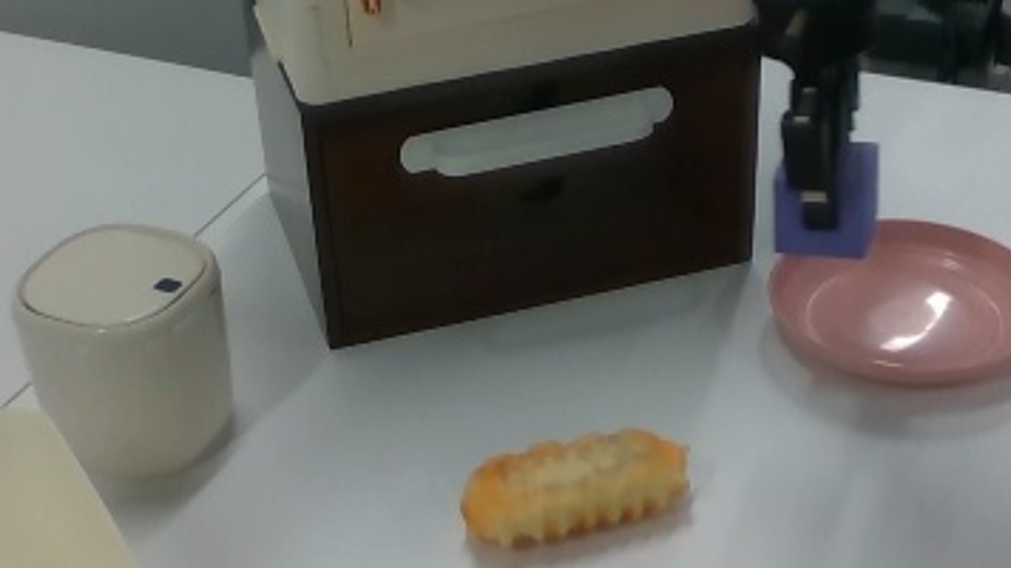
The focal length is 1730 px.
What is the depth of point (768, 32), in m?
1.111
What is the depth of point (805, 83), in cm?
111.0
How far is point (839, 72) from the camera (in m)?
1.142
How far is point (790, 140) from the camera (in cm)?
110.3
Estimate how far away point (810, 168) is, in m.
1.131
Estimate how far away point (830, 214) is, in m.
1.159
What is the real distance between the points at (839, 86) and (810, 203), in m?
0.081
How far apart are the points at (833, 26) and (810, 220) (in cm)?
14.1
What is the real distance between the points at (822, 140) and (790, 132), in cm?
2.0
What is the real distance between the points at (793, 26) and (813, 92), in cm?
4.6
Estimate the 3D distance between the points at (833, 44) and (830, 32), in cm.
0.8
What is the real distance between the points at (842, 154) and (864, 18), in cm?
13.5
